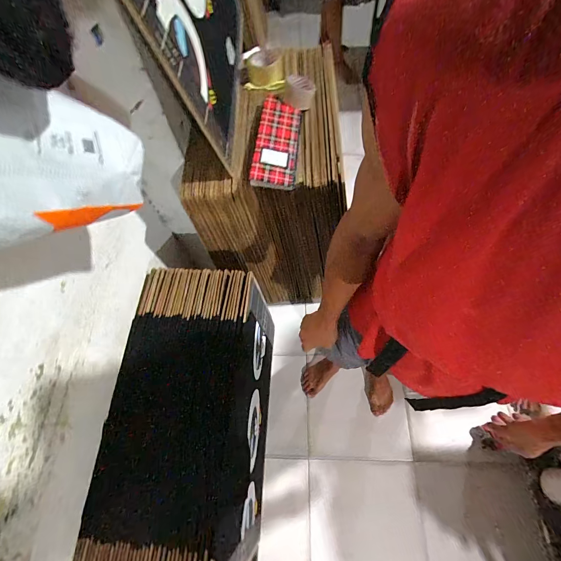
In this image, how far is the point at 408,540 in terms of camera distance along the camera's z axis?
1115 millimetres

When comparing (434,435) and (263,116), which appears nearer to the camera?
(263,116)

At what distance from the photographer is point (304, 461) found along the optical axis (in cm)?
119.4

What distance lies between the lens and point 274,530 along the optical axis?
1.123 m

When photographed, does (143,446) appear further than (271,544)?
No

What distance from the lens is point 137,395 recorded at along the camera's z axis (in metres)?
0.871

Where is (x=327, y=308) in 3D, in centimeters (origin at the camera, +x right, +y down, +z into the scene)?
(9.4, 5.5, 60.7)

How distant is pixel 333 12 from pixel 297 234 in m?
0.925

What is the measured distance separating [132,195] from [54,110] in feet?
0.497

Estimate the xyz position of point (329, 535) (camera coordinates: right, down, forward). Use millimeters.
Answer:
(180, 940, 1127)

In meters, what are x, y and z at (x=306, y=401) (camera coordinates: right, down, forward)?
(0.109, 0.510, 1.288)

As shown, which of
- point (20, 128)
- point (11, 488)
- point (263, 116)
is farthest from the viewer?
point (263, 116)

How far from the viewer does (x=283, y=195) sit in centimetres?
81.1

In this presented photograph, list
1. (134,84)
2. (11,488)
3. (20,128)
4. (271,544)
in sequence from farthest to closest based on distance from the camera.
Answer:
(271,544)
(134,84)
(11,488)
(20,128)

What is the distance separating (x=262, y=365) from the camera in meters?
1.092

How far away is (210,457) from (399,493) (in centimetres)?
77.0

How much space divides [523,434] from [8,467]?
0.869 m

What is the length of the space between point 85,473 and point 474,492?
51.23 inches

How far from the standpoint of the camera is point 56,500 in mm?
613

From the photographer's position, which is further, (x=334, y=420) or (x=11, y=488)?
(x=334, y=420)

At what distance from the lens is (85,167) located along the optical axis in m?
0.414

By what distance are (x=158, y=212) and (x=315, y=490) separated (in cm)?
117.5

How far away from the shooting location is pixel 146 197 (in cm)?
96.1
